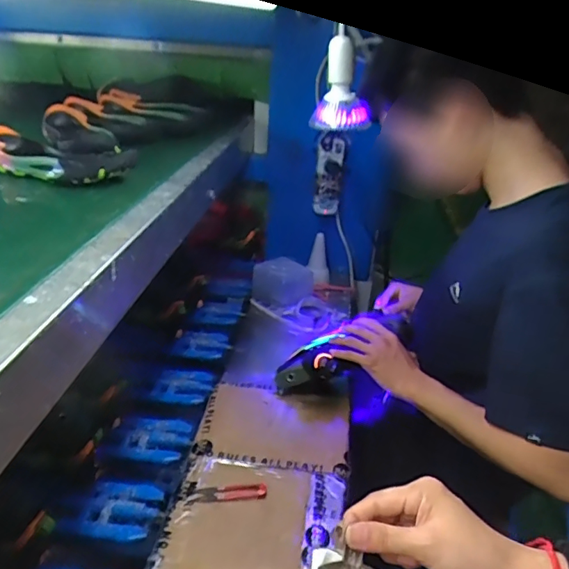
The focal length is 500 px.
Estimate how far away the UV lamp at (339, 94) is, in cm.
75.6
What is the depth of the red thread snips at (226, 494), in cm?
71.0
